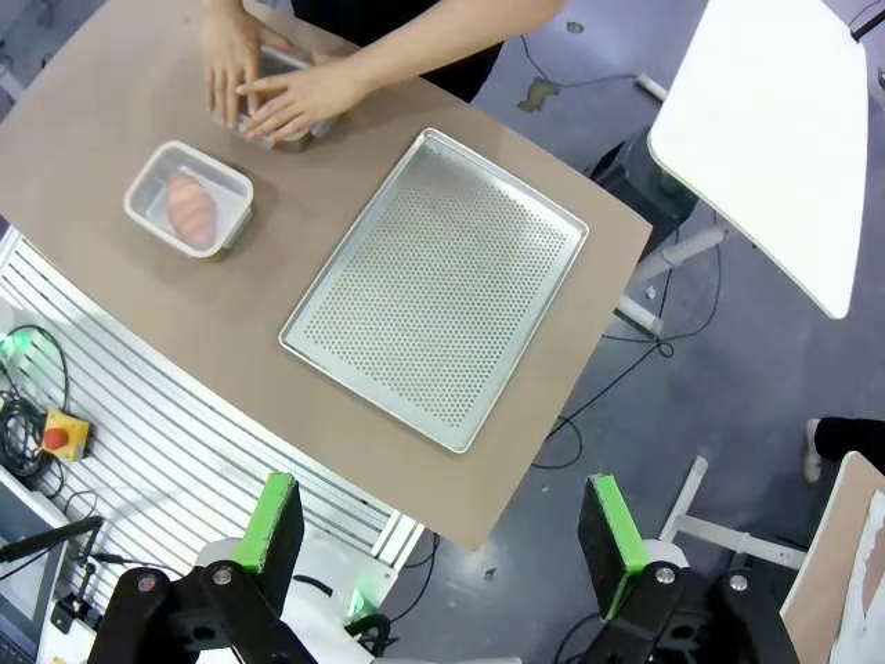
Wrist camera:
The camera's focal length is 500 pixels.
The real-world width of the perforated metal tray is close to 306 millimeters.
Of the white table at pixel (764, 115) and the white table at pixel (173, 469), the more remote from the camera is the white table at pixel (764, 115).
